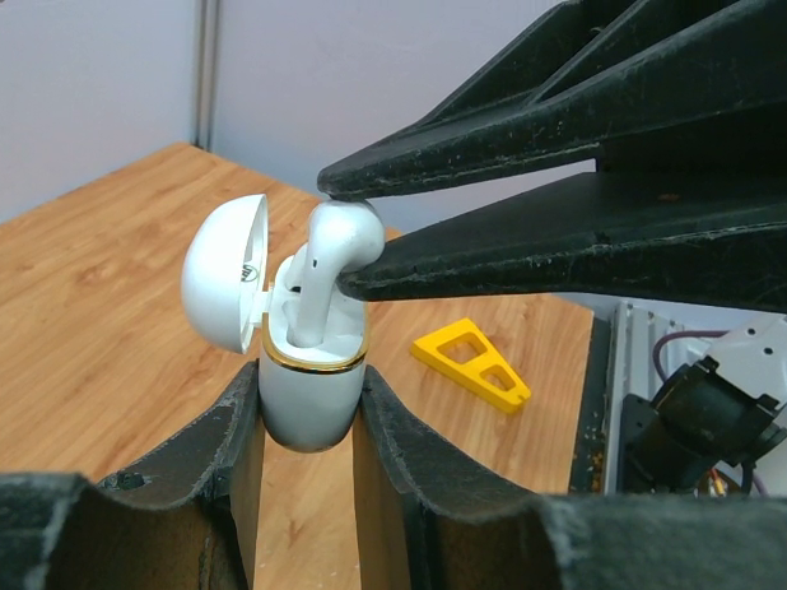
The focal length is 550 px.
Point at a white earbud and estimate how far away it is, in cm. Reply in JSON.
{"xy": [345, 241], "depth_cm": 10.0}
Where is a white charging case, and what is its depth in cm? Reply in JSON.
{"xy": [308, 376], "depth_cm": 10.5}
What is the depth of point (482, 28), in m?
0.696
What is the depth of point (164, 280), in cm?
64.6
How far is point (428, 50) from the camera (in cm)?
73.8
